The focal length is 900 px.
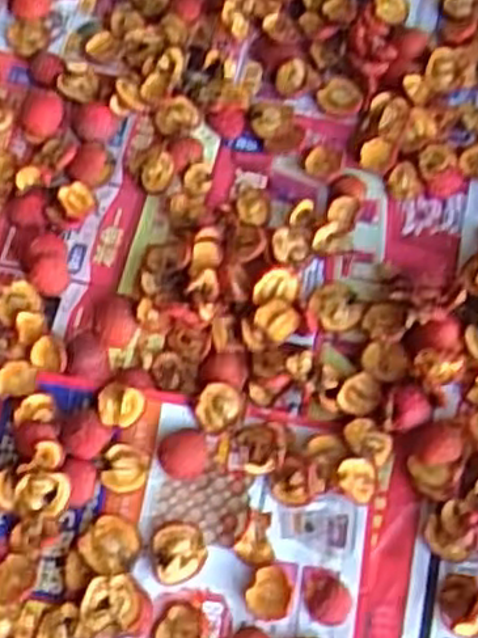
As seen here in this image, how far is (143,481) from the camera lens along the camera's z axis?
38.8 cm

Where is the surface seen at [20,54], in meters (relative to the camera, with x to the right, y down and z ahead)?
(-0.113, -0.137, 0.458)

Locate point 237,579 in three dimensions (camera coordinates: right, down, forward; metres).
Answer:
(-0.001, 0.108, 0.376)

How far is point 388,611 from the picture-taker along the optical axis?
0.374 m

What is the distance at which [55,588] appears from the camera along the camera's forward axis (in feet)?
1.236

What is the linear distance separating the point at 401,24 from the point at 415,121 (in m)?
0.062

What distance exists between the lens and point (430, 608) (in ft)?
1.225

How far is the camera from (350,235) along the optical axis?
42.6 cm

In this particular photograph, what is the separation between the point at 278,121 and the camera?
1.457 feet

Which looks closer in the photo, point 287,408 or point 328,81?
point 287,408

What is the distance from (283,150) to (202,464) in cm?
15.9

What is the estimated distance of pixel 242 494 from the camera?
389mm

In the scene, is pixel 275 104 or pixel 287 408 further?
pixel 275 104

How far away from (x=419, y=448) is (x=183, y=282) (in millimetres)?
127

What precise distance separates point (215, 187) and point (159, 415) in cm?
11.4

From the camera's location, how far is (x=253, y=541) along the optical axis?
375mm

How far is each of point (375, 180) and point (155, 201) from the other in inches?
4.24

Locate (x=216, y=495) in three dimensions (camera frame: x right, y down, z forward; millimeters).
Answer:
(-10, 76, 389)

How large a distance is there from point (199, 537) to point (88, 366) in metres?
0.089

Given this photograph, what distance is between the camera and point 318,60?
458 mm

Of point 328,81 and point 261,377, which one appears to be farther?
point 328,81
